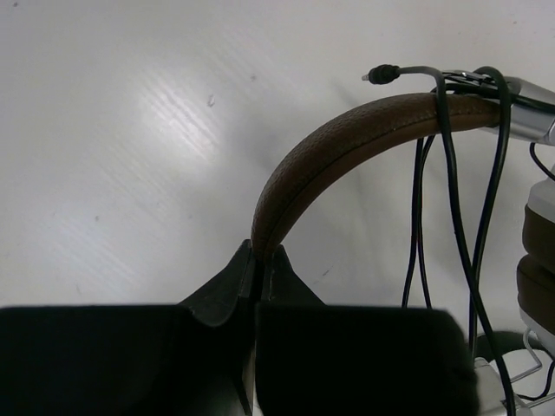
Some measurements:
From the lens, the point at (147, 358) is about 3.3 centimetres away.
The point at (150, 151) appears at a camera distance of 23.5 centimetres.
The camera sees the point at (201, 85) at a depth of 23.1 centimetres.
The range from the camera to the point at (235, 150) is 24.2 centimetres.
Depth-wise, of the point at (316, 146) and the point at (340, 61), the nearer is the point at (316, 146).
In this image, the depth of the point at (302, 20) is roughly 23.2 centimetres.
